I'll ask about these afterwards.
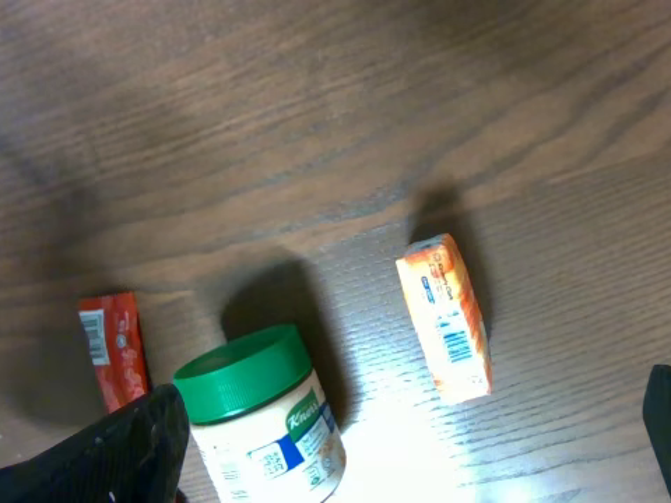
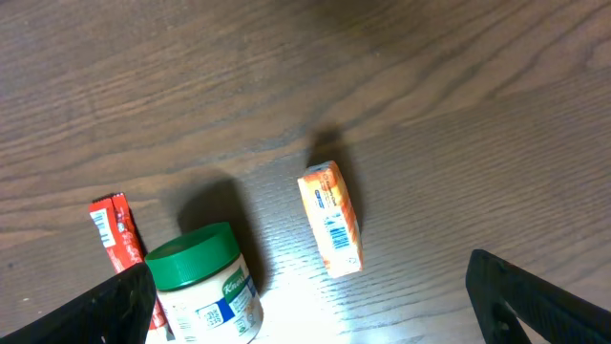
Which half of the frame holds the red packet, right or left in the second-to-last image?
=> Left.
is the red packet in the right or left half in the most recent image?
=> Left.
